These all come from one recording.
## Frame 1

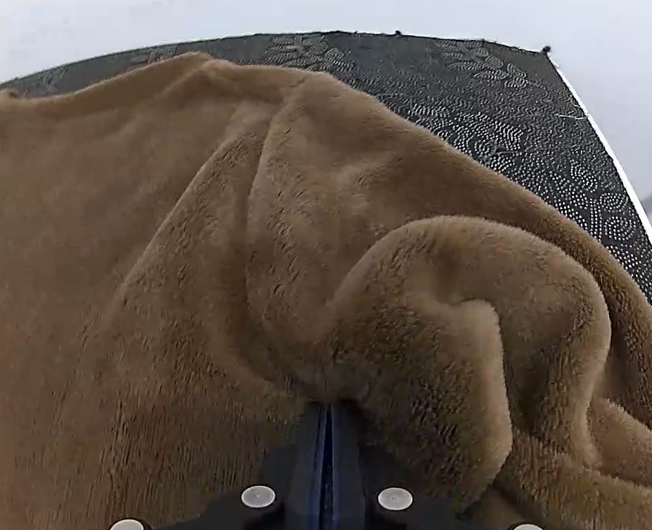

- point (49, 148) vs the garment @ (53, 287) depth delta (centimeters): 7.6
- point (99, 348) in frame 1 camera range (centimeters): 12.2
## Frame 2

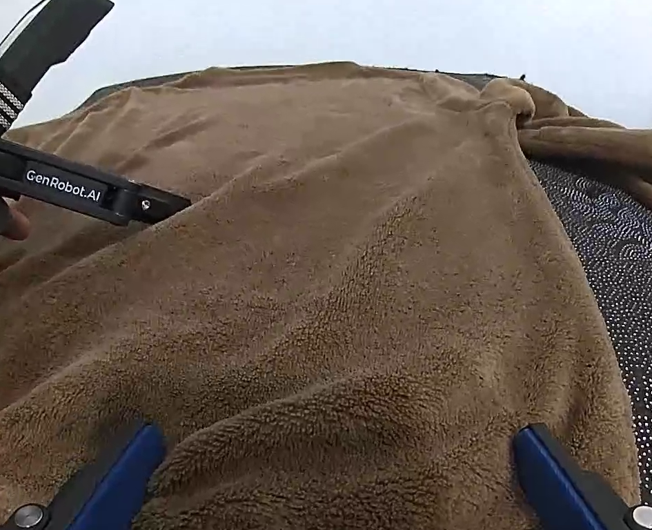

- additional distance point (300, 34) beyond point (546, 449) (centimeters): 60.9
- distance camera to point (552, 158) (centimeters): 31.9
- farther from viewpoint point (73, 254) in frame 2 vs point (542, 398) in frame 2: point (73, 254) in frame 2
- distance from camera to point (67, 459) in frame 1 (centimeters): 9.9
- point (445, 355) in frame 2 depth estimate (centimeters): 13.1
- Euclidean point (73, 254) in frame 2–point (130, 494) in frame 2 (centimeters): 14.1
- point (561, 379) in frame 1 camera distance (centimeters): 9.5
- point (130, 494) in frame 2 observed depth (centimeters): 8.2
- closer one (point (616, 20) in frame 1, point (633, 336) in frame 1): point (633, 336) in frame 1
